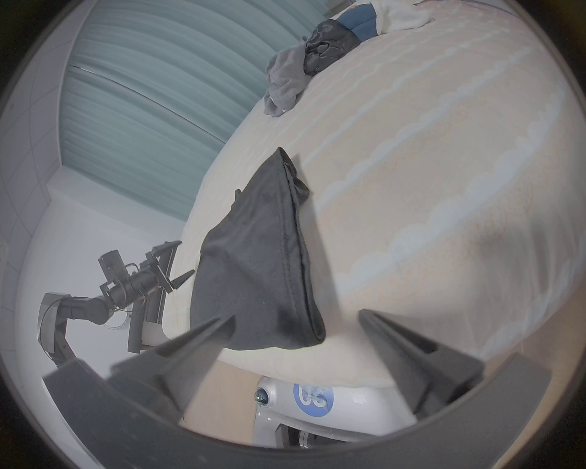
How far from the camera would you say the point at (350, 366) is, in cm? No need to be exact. Maybe 8 cm.
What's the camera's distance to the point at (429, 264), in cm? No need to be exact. About 7 cm from the camera.
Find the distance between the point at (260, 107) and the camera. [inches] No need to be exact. Depth: 27 in.
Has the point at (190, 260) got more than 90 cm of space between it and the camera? No.
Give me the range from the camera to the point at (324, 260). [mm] Roughly 120 mm from the viewpoint.
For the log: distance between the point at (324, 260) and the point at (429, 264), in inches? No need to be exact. Looks like 3 in.
